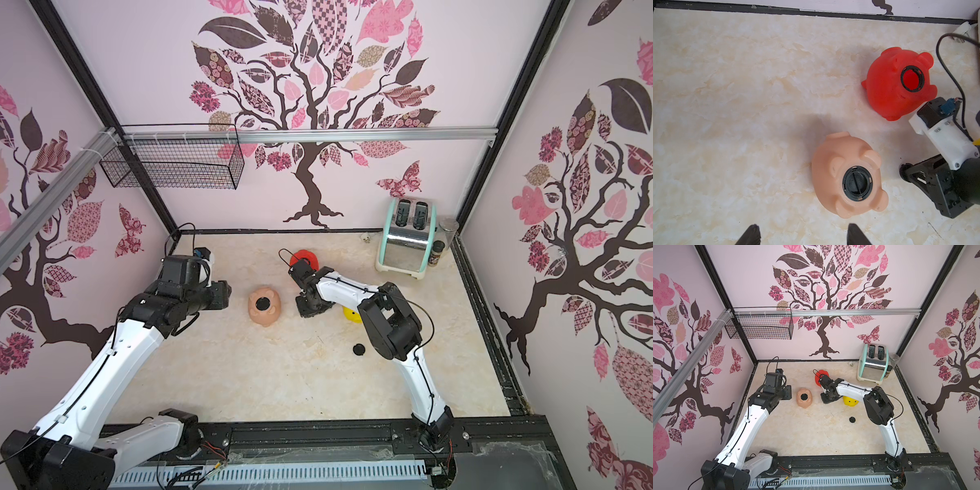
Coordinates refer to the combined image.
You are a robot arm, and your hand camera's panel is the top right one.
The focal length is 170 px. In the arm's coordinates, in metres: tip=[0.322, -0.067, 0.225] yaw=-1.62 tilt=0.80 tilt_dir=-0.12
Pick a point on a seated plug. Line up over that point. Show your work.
Seated plug: pixel (858, 183)
Going straight down, the gripper lands at: (793, 212)
Offset right in the picture ≈ 0.084 m
Offset up in the picture ≈ 0.037 m
Picture right, in the arm's axes = (cos(yaw), sin(yaw)) = (cos(-1.62), sin(-1.62)) = (-0.049, -0.999)
Picture up, in the arm's axes = (-sin(yaw), cos(yaw)) = (0.999, -0.049)
Move = offset right × picture right + offset up × picture up = 0.084 × (-0.049, -0.999) + 0.037 × (0.999, -0.049) = (0.033, -0.086) m
Goal = tip + move = (0.322, -0.067) + (0.033, -0.086) = (0.355, -0.153) m
Length of the move = √(0.033² + (-0.086)²) = 0.092 m
Lined up to begin with (within 0.02 m)? 0.092 ≥ 0.02, so no
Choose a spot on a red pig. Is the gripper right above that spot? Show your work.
Red pig: pixel (897, 85)
Going straight down, the gripper lands at: (793, 212)
Offset right in the picture ≈ 0.168 m
Offset up in the picture ≈ 0.187 m
Picture right, in the arm's axes = (cos(yaw), sin(yaw)) = (cos(-1.62), sin(-1.62)) = (-0.049, -0.999)
Picture up, in the arm's axes = (-sin(yaw), cos(yaw)) = (0.999, -0.049)
Move = offset right × picture right + offset up × picture up = 0.168 × (-0.049, -0.999) + 0.187 × (0.999, -0.049) = (0.179, -0.177) m
Goal = tip + move = (0.322, -0.067) + (0.179, -0.177) = (0.501, -0.244) m
Length of the move = √(0.179² + (-0.177)²) = 0.252 m
Lined up (within 0.02 m)? 0.252 ≥ 0.02, so no
